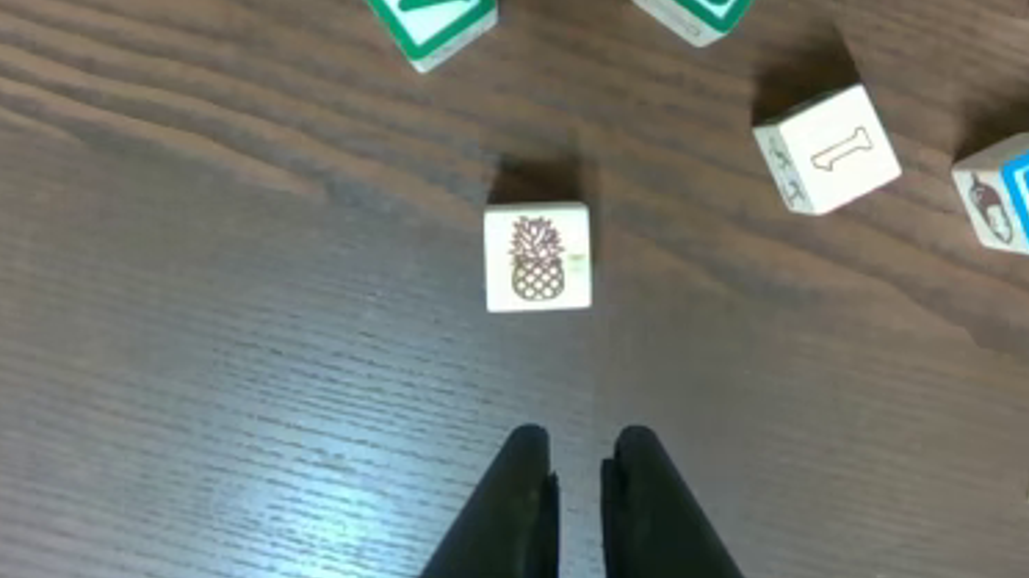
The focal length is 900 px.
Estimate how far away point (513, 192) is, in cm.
28.9
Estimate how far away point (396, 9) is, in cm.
25.5
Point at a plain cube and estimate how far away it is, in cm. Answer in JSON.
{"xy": [828, 150], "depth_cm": 26.7}
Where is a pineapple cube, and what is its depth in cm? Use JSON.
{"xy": [540, 233], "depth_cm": 25.9}
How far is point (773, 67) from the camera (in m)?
0.296
